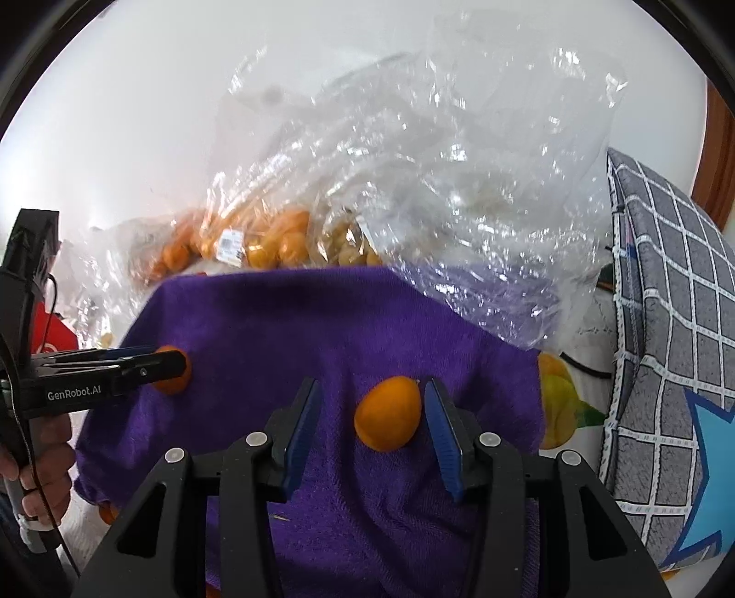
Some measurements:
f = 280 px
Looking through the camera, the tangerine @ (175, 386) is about 178 millimetres away.
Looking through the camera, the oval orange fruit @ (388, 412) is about 129 millimetres away.
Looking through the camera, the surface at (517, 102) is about 109 millimetres away.
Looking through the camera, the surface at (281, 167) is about 267 millimetres away.
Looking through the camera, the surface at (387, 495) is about 121 millimetres away.
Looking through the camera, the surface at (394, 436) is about 126 millimetres away.
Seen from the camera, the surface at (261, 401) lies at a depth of 172 millimetres.
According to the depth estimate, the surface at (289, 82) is 217 millimetres from the camera.
